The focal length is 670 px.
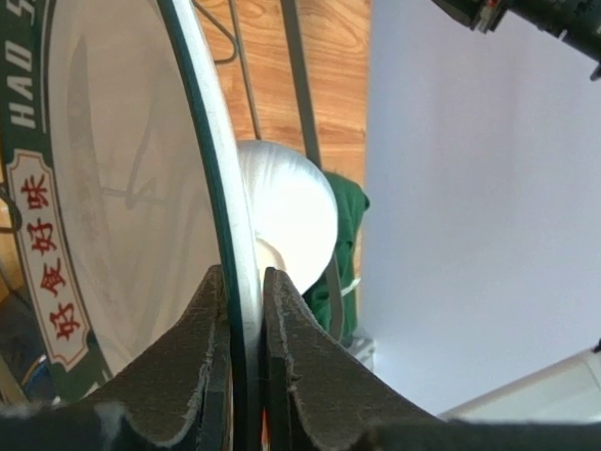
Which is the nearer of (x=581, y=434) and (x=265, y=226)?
(x=581, y=434)

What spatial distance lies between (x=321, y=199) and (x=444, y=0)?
0.287m

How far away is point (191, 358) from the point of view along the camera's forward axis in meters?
0.089

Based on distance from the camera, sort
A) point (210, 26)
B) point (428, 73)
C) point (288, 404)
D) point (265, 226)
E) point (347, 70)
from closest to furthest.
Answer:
point (288, 404) < point (265, 226) < point (210, 26) < point (347, 70) < point (428, 73)

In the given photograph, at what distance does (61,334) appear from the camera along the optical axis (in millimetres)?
242

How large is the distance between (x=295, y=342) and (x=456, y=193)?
826 millimetres

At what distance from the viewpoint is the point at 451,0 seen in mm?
608

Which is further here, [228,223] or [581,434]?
[228,223]

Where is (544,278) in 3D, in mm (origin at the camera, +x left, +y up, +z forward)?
(-305, -66, 863)

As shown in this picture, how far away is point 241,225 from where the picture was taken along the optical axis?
0.111 meters

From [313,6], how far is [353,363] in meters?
0.647

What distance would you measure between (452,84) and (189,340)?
0.836m

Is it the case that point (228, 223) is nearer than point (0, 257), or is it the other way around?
point (228, 223)

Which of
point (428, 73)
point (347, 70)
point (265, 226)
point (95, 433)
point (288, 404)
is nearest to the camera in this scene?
point (95, 433)

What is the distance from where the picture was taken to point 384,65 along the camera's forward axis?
2.988 feet

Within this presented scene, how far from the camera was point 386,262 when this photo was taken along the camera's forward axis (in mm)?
941

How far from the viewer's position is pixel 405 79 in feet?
2.957

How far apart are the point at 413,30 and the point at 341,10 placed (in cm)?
16.8

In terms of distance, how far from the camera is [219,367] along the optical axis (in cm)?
9.0

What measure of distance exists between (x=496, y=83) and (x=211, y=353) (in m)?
0.834

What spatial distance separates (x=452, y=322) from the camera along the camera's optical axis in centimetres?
91.8

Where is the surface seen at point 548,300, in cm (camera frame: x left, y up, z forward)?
(-31.1, -9.4, 86.6)

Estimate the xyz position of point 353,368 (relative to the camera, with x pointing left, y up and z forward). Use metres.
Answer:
(-0.007, -0.019, 0.089)
